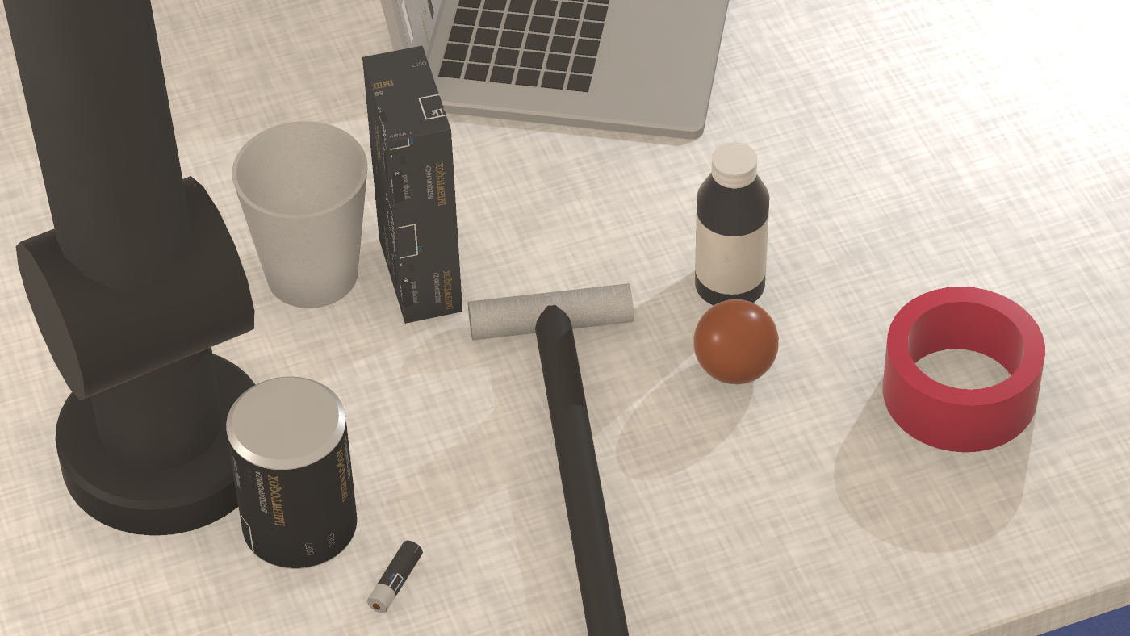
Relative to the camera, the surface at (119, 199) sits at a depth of six feet.
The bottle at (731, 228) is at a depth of seven feet.
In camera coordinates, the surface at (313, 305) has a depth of seven feet.
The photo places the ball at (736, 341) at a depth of six feet.
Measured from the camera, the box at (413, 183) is six feet away.
